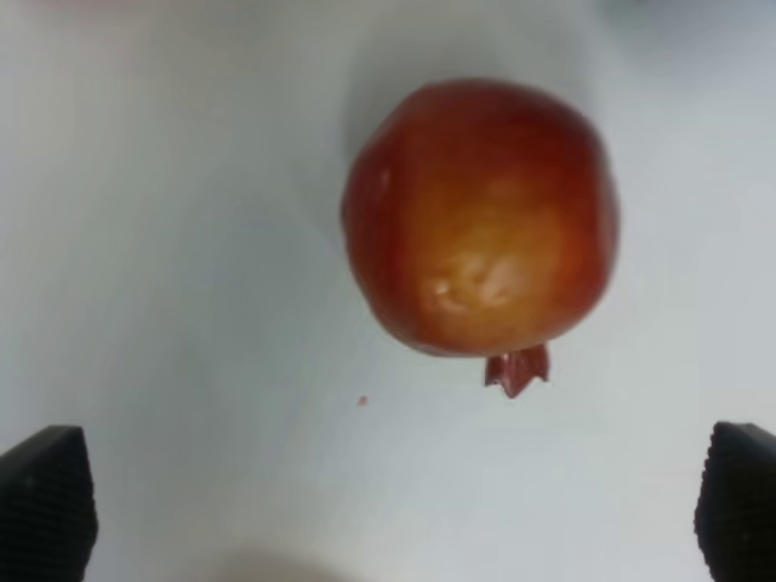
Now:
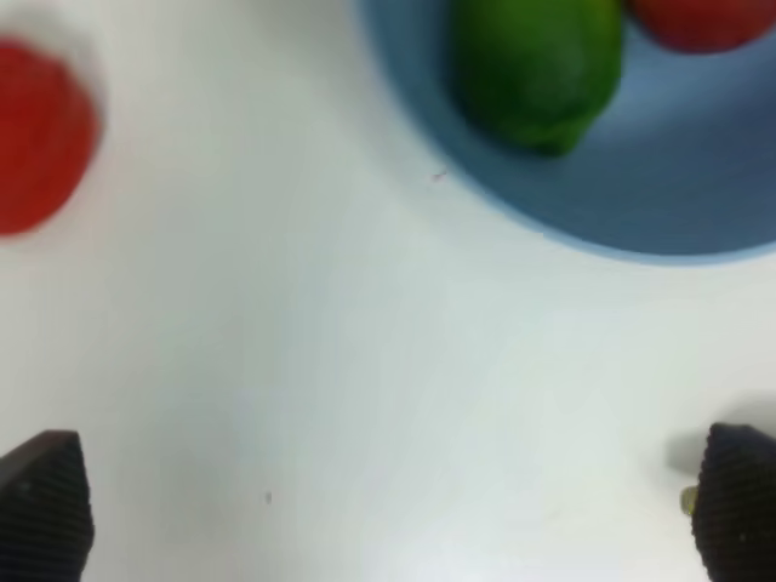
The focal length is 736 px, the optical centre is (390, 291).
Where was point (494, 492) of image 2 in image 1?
[668, 405]
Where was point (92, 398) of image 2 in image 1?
[148, 202]
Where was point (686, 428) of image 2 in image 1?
out of view
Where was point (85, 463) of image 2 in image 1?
on the gripper
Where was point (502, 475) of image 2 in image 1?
[684, 385]
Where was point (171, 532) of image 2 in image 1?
[237, 395]
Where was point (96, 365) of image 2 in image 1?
[157, 157]
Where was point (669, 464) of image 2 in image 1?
out of view
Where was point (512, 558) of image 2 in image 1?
[674, 489]
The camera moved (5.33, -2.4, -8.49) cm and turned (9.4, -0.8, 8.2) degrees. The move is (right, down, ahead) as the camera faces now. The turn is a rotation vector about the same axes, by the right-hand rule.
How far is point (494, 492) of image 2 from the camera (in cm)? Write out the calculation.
Same point in image 1: (668, 405)
Lens distortion: small
With the camera's turn undone = (668, 405) rotated by (-9.4, 0.8, -8.2) degrees = (713, 489)
Shift in x = 713 - 494 = 219 px
Pixels from centre = 713 - 390 = 323 px
Depth = (focal length * move right - pixels from centre * move ahead) / shift = (736 * 5.33 - 323 * (-8.49)) / 219 = (3922.88 - (-2742.27)) / 219 = 6665.15 / 219 = 30.4 cm
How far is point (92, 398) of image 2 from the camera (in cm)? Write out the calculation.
Same point in image 1: (148, 202)
Lens distortion: small
With the camera's turn undone = (148, 202) rotated by (-9.4, 0.8, -8.2) degrees = (158, 357)
Shift in x = 158 - 92 = 66 px
Pixels from centre = 158 - 390 = -232 px
Depth = (focal length * move right - pixels from centre * move ahead) / shift = (736 * 5.33 - (-232) * (-8.49)) / 66 = (3922.88 - 1969.68) / 66 = 1953.2 / 66 = 29.6 cm
